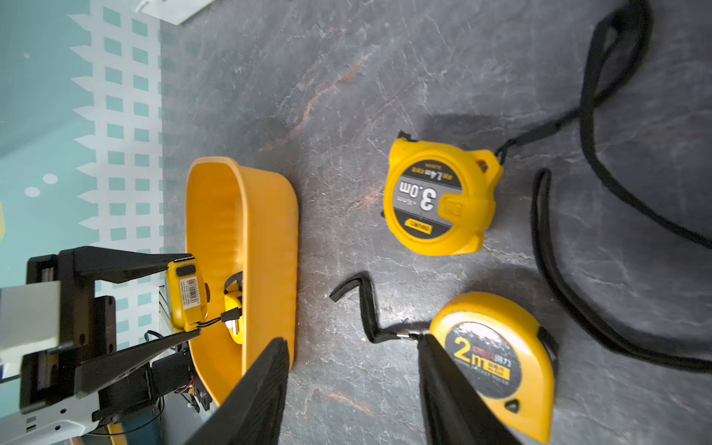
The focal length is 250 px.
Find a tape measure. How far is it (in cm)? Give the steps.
Location: (438, 200)
Edge pixels: (385, 187), (494, 210)
Size in pixels = sqrt((494 - 385)^2 + (210 - 187)^2) = 111 px
Actual size ≈ 5.9 cm
Depth = focal length * actual size / size in pixels = 250 * 5.9 / 111 = 13.3 cm
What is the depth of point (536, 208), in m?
0.13
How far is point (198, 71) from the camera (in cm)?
44.3
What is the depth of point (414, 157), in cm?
14.2
